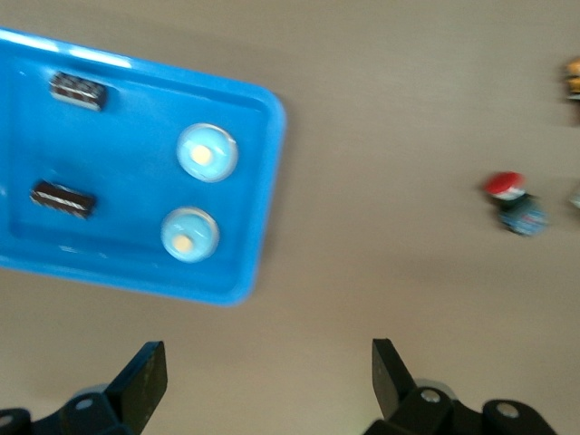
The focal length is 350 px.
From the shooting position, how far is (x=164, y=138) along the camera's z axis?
0.412 meters

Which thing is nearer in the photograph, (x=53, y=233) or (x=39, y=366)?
(x=53, y=233)

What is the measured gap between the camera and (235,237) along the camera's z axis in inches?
17.66

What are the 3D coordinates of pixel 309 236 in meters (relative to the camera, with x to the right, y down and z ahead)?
(0.022, 0.022, 0.453)

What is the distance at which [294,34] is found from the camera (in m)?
0.388

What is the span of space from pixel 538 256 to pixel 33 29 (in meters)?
0.673

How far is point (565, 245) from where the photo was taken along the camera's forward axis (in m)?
0.467

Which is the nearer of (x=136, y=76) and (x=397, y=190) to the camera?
(x=136, y=76)

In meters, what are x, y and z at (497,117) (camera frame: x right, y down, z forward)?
(0.248, -0.123, 0.419)

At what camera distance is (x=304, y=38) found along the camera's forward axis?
38.9 cm

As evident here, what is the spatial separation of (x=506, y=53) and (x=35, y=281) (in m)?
0.649

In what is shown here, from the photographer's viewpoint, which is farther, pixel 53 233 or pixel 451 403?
pixel 53 233

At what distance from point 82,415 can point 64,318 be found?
46.1cm

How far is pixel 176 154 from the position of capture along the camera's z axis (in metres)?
0.418

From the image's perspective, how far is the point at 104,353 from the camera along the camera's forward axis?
0.493 meters

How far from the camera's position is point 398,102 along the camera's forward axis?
1.350 feet

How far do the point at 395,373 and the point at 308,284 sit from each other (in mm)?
355

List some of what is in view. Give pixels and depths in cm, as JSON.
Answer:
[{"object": "tray", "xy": [117, 154], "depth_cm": 41.5}]
